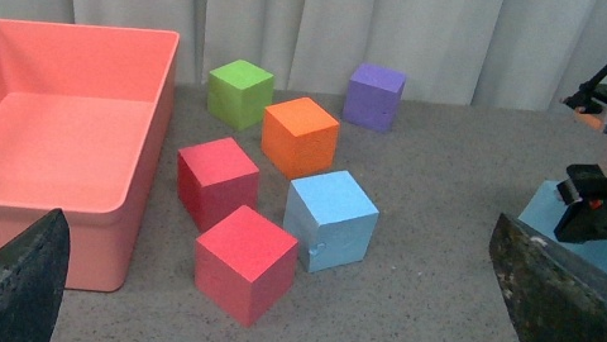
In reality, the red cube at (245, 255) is 84 millimeters wide.
